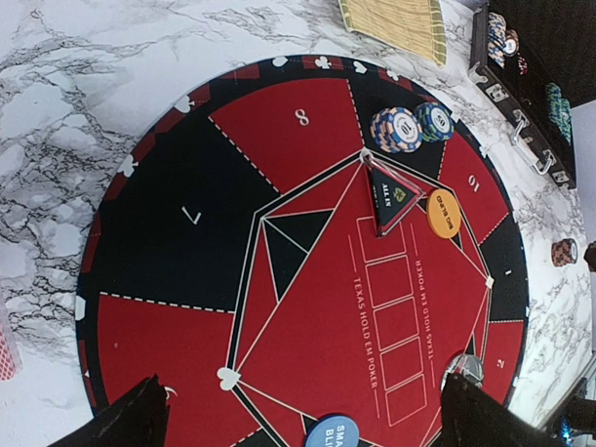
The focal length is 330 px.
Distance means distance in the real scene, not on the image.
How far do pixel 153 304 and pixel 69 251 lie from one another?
64 millimetres

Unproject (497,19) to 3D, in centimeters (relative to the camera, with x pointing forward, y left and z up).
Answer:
(39.8, -32.5, 33.5)

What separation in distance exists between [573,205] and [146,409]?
2.341 ft

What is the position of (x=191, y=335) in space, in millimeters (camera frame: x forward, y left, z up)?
(194, 68, -71)

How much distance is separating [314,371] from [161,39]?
27.9 centimetres

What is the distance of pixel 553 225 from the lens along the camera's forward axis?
16.76 inches

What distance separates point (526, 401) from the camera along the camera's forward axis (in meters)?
0.341

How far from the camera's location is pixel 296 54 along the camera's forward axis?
264 millimetres

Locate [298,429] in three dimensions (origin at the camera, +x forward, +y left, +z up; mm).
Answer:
(211, 0, -152)

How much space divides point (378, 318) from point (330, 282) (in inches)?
2.14

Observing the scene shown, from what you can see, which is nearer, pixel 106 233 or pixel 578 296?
pixel 106 233

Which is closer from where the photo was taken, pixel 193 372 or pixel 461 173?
pixel 193 372

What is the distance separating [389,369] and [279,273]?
0.128m

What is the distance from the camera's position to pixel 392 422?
9.61 inches

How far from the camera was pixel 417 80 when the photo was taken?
32.6 centimetres

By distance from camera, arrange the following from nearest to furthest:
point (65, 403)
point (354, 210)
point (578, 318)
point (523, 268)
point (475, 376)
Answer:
point (65, 403), point (354, 210), point (475, 376), point (523, 268), point (578, 318)

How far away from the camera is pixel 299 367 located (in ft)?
0.722

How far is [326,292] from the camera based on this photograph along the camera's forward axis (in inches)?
9.35

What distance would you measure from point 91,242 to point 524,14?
674 millimetres

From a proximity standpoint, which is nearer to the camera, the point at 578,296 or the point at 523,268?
the point at 523,268

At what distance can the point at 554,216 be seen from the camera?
1.421ft

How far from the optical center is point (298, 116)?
251 millimetres

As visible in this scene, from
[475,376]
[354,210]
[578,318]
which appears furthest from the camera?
[578,318]
